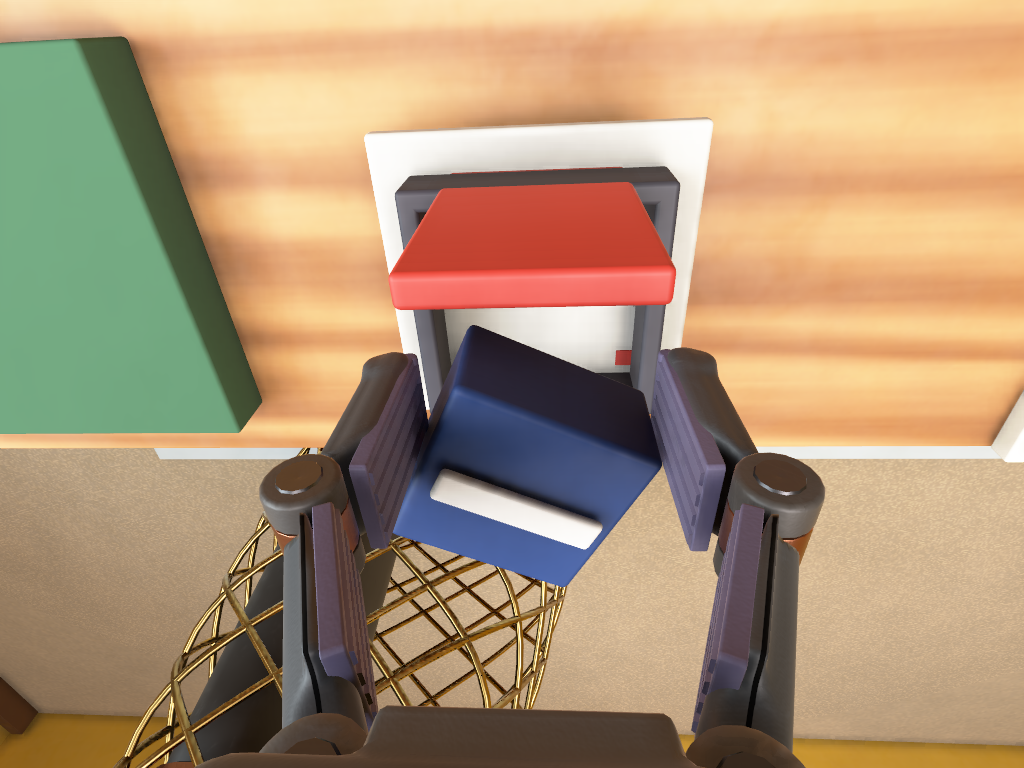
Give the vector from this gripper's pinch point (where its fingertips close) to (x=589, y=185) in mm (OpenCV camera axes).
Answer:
(20, -75, 50)

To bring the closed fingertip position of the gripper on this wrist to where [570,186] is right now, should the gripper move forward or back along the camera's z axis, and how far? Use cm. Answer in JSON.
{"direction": "forward", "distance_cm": 5.0}

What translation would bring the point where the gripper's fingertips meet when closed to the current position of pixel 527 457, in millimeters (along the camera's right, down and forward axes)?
(-2, 10, -6)

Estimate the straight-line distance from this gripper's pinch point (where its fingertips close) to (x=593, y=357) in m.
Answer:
0.124

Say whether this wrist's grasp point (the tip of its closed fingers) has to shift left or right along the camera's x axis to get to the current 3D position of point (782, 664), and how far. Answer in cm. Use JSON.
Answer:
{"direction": "right", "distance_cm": 3.2}

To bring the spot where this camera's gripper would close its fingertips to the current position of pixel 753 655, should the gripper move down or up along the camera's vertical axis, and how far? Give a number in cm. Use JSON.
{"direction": "down", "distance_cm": 2.8}

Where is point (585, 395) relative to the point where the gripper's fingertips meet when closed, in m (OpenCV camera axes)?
(0.013, -0.005, 0.004)

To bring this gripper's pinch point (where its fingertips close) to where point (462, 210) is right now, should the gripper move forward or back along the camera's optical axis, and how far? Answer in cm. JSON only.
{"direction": "forward", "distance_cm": 3.2}

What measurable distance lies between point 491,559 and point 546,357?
0.058m

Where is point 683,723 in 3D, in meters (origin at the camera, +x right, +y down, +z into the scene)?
(0.668, 1.322, 2.119)

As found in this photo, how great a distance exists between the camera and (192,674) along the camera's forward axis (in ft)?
6.894

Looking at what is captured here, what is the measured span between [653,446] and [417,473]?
0.059 m

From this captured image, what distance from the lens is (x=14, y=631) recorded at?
1.991 meters

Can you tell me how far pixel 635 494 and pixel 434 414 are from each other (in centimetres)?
5.6

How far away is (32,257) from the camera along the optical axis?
26.7 centimetres

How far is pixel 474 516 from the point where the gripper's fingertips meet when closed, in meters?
0.032

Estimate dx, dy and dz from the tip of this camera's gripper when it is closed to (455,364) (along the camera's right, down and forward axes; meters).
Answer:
(-0.021, -0.013, 0.004)

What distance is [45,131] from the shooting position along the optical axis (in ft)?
0.767

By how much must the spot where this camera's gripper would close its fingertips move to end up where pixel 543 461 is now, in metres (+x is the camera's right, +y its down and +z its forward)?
(0.001, 0.011, -0.005)

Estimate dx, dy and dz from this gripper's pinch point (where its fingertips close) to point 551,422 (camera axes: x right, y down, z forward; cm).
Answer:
(0.3, 0.1, -1.1)
